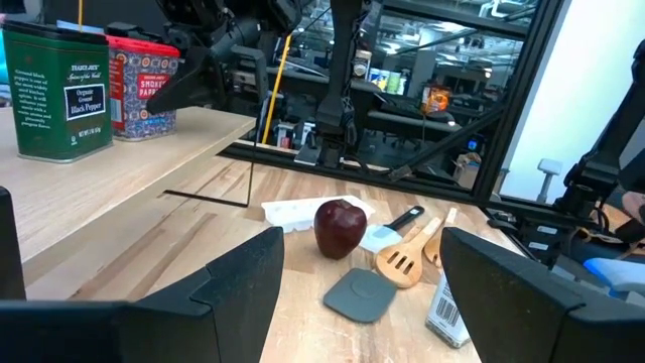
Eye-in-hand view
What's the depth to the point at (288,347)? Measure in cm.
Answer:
Approximately 31.1 centimetres.
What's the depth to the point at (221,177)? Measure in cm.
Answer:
Approximately 66.3 centimetres.
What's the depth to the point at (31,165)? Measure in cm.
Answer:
Approximately 21.6 centimetres.
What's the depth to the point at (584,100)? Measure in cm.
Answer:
Approximately 241.5 centimetres.
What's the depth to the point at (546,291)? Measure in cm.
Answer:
Approximately 6.2 centimetres.
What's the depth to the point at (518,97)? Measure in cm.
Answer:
Approximately 71.6 centimetres.
